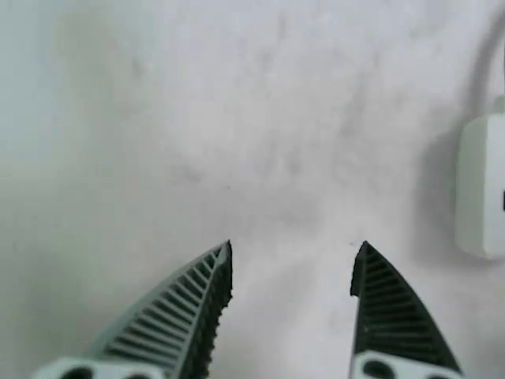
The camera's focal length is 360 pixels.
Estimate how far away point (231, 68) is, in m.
0.13
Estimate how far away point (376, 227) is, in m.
0.13
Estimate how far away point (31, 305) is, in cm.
15.6
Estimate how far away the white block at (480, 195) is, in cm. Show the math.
True size ≈ 4.7 cm
Edge pixels: (480, 118), (480, 255)
Apparent size = 255 - 118 = 137 px
Depth = focal length * true size / apparent size = 360 * 4.7 / 137 = 12.4 cm
